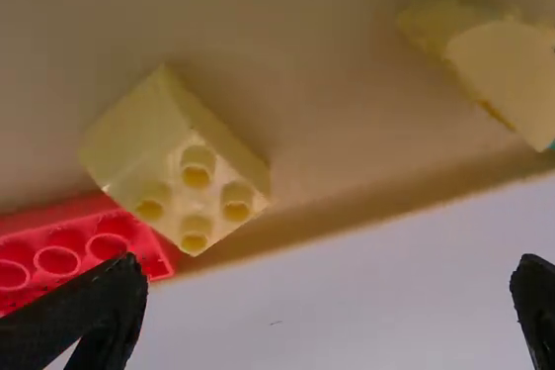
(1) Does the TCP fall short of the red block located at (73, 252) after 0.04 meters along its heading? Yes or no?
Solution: No.
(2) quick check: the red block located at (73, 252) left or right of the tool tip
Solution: left
